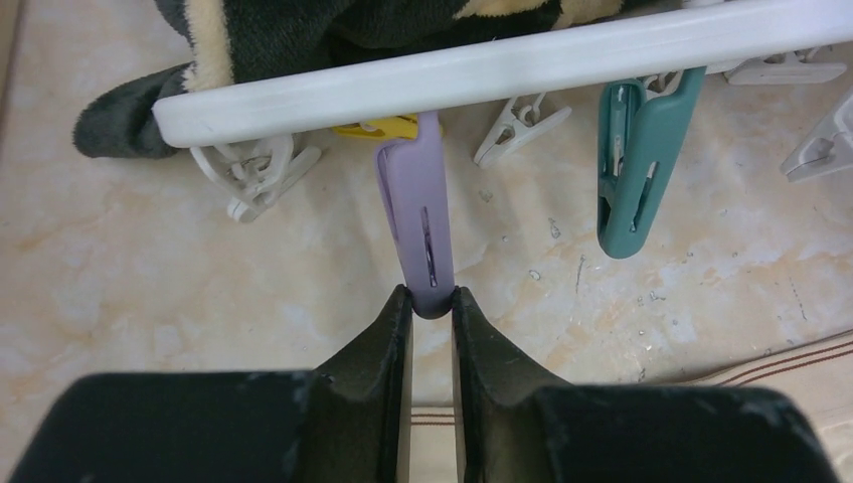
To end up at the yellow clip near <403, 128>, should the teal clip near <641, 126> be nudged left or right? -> Left.
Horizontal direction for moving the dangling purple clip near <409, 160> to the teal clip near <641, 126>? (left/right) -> Right.
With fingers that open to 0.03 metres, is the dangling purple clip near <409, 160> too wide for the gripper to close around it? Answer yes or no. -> No.
